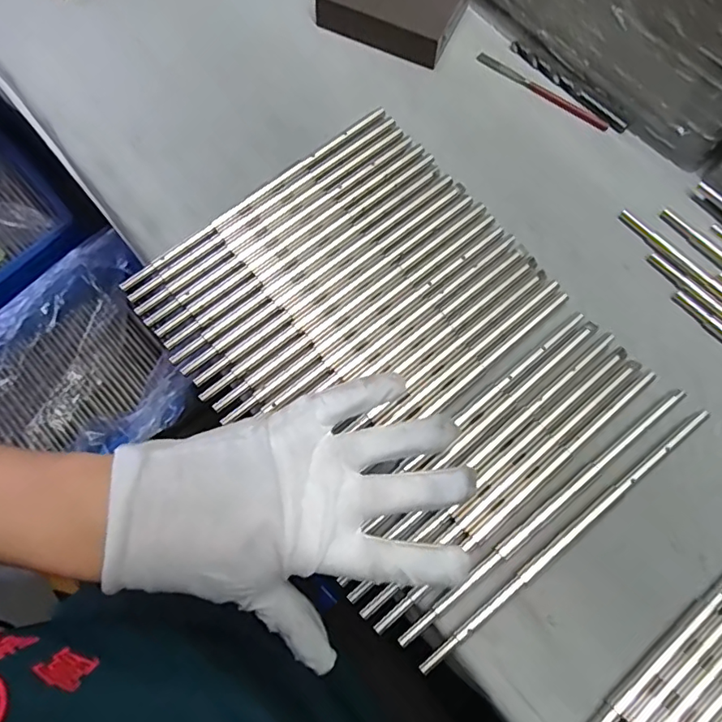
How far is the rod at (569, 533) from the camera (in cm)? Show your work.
Edges: (420, 671), (705, 412)
True span ≈ 21.0 cm
Span in the image = √((705 - 420)² + (671 - 412)²) = 385 px
Focal length ≈ 510 px
Depth = focal length · true span / span in the image = 510 · 21.0 / 385 = 27.8 cm
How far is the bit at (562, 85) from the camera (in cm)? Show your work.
Edges: (511, 42), (626, 130)
True span ≈ 10.5 cm
Span in the image = √((626 - 511)² + (130 - 42)²) = 145 px
Depth = focal length · true span / span in the image = 510 · 10.5 / 145 = 36.9 cm
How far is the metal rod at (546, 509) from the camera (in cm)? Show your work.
Edges: (401, 646), (678, 391)
True span ≈ 20.7 cm
Span in the image = √((678 - 401)² + (646 - 391)²) = 377 px
Depth = focal length · true span / span in the image = 510 · 20.7 / 377 = 28.0 cm
